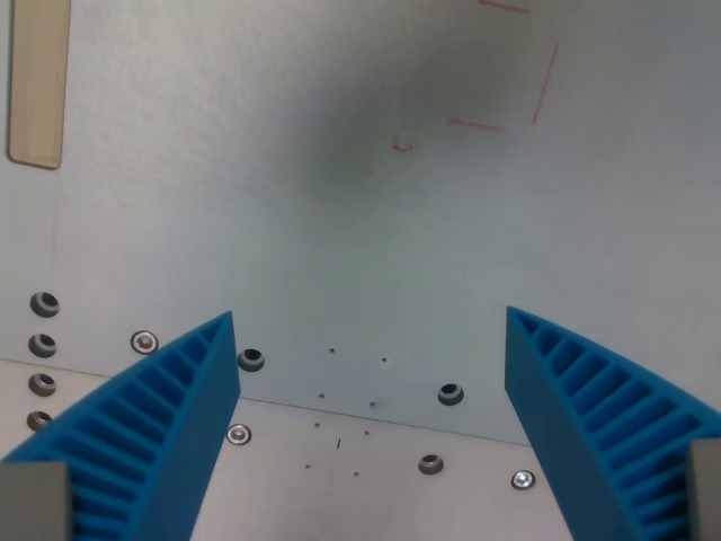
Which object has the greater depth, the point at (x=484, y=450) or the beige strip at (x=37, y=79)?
point at (x=484, y=450)

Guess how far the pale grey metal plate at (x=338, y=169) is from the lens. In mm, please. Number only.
439

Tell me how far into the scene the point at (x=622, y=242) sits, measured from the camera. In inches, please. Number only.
18

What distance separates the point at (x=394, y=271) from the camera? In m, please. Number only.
0.47

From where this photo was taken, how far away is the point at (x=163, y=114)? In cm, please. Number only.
42

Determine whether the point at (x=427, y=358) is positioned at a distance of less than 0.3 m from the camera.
no

